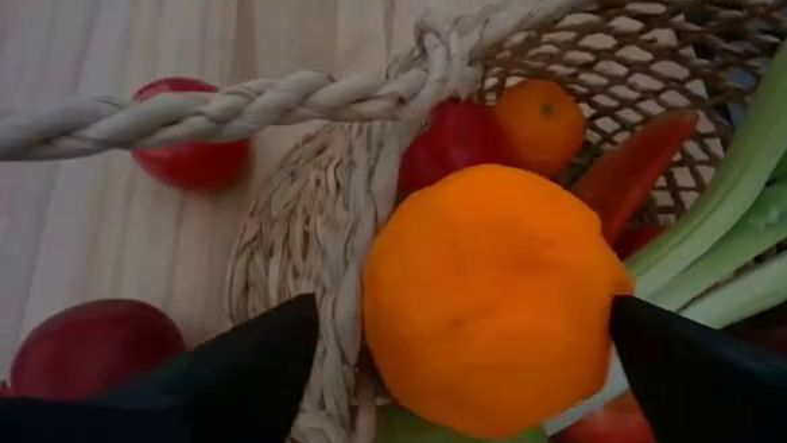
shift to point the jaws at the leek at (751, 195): right 4.9 inches, up 0.4 inches
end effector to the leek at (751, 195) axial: 3.3 inches
